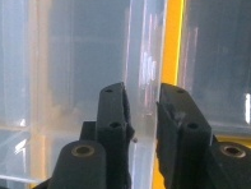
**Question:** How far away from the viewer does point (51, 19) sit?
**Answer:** About 190 millimeters

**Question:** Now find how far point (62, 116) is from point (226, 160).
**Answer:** About 151 millimeters

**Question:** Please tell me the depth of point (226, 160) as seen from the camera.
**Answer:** About 69 millimeters

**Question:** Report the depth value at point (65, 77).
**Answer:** About 199 millimeters

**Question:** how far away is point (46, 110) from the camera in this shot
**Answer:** About 199 millimeters

